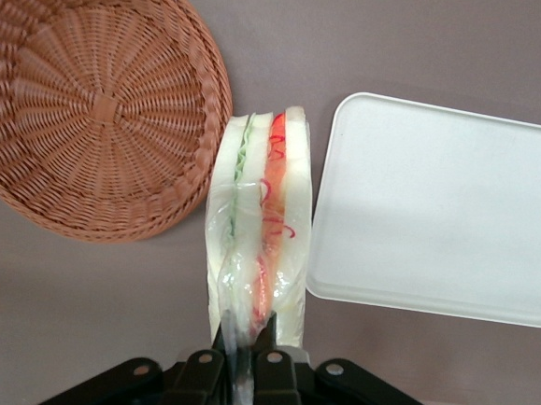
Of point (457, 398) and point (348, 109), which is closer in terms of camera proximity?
point (348, 109)

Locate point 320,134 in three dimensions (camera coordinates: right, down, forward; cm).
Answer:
(6.1, -8.2, 44.2)

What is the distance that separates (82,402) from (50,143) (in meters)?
0.41

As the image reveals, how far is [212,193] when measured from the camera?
173mm

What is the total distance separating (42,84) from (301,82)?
0.962ft

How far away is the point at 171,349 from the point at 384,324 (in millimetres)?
302

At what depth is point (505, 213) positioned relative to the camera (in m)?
0.46

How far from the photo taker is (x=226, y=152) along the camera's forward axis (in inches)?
7.45

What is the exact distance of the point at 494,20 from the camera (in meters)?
0.41

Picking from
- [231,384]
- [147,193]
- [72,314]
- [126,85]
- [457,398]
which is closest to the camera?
[231,384]

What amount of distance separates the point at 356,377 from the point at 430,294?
0.44 metres

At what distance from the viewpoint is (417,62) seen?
0.42 m

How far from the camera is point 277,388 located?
95 mm

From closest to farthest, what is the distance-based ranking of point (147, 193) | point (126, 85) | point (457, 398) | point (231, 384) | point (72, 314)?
point (231, 384)
point (126, 85)
point (147, 193)
point (72, 314)
point (457, 398)

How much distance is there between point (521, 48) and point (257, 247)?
0.45 m

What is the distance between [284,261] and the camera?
0.16m

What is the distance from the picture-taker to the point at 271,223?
0.532ft

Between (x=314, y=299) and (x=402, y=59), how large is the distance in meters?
0.32

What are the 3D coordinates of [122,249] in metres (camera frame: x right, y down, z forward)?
(-0.192, 0.062, 0.474)

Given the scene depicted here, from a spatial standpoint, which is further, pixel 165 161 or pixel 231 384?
pixel 165 161

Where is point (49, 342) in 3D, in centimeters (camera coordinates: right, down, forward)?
(-30.8, 19.7, 50.4)

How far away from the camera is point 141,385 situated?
0.335 ft
